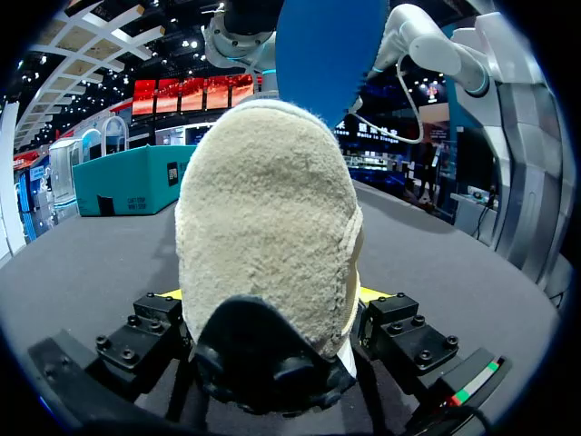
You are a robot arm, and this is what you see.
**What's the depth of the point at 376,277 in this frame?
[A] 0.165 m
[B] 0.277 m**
[A]

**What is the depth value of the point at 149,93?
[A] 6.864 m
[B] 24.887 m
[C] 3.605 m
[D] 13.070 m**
[C]

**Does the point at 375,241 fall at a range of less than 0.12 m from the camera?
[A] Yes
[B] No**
[B]

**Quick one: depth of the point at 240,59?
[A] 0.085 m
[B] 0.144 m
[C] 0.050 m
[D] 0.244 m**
[D]

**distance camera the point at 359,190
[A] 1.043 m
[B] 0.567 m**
[B]

